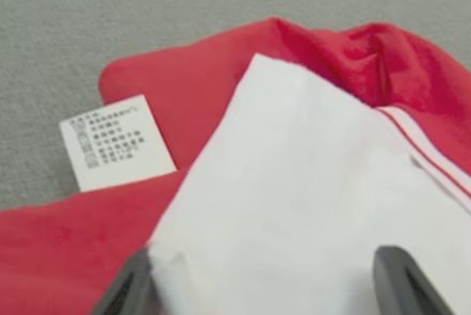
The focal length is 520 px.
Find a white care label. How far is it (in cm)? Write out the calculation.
Pixel: (112, 138)
Edge pixels: (70, 161), (159, 131)
Span in the image = √((159 − 70)² + (161 − 131)²) = 94 px
True span ≈ 2.6 cm
Depth = focal length × true span ÷ span in the image = 520 × 2.6 ÷ 94 = 14.4 cm
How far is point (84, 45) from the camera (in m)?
0.223
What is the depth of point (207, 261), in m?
0.114
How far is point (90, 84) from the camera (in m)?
0.201
